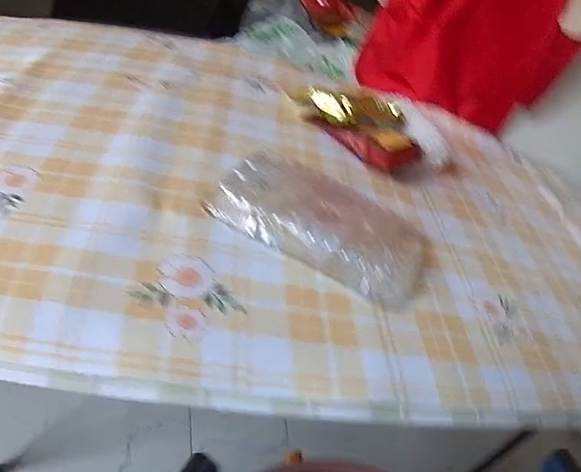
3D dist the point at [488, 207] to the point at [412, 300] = 27.3 centimetres
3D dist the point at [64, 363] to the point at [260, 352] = 11.8 centimetres
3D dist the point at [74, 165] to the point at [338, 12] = 132.1 centimetres
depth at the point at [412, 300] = 35.8 centimetres
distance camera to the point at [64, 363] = 22.6 centimetres
